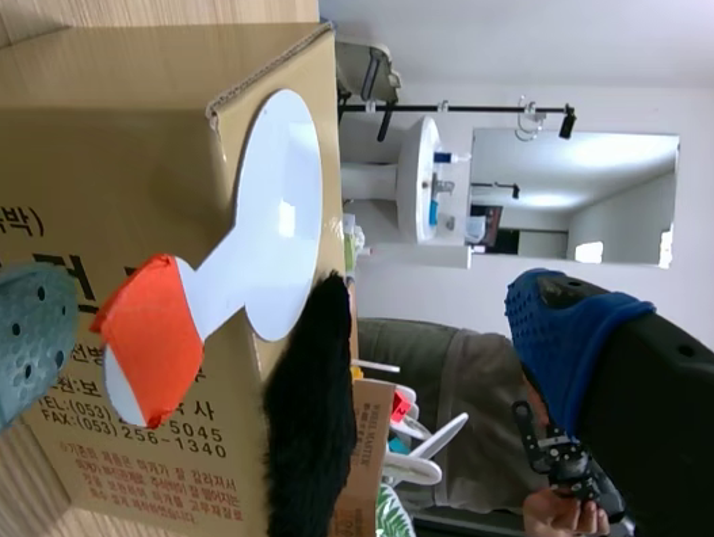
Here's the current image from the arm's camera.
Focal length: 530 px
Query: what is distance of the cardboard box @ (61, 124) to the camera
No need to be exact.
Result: I'd estimate 4 in.
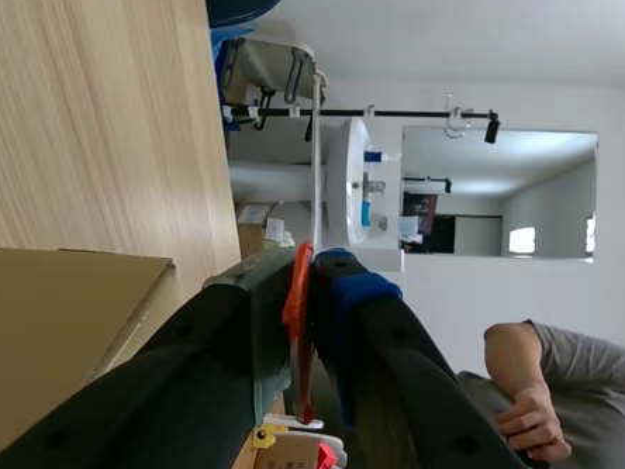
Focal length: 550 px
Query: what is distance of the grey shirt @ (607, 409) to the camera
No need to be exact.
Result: I'd estimate 34 in.
